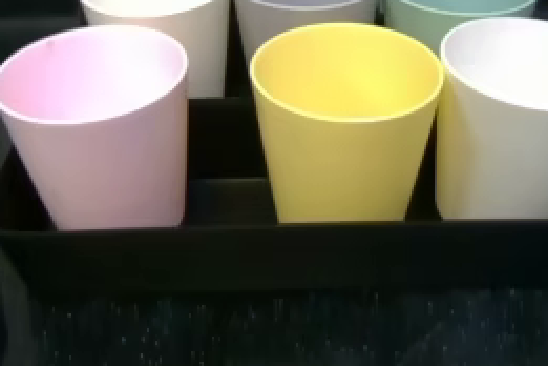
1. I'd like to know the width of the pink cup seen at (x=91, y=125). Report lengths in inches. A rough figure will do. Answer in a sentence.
The breadth of the pink cup seen at (x=91, y=125) is about 3 in.
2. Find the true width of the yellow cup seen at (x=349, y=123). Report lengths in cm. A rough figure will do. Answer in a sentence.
The breadth of the yellow cup seen at (x=349, y=123) is about 7 cm.
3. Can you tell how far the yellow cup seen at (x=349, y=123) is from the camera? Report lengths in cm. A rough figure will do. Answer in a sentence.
Looking through the camera, the yellow cup seen at (x=349, y=123) is about 24 cm away.
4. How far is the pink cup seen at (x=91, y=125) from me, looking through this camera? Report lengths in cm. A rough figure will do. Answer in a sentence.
The estimated depth of the pink cup seen at (x=91, y=125) from the camera is 24 cm.
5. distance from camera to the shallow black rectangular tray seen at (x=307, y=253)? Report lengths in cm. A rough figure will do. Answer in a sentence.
The range from the camera to the shallow black rectangular tray seen at (x=307, y=253) is 27 cm.
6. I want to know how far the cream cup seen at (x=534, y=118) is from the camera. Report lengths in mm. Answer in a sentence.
Along the camera's viewing axis, the cream cup seen at (x=534, y=118) is 247 mm out.
